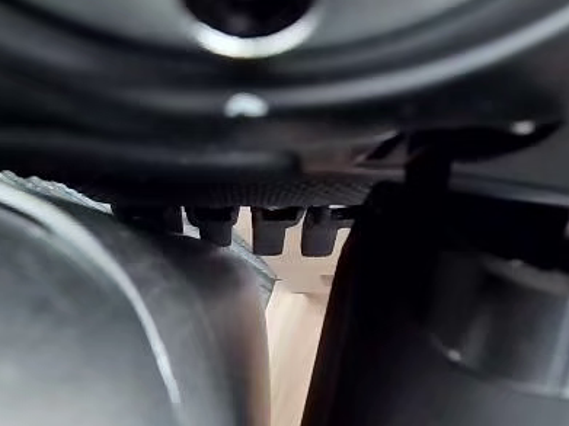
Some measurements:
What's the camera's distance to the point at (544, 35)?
4.6 centimetres

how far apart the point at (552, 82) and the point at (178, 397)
5.5 centimetres

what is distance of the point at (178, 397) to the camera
5.2 centimetres

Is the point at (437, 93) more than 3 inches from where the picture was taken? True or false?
False

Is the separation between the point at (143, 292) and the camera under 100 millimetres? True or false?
True

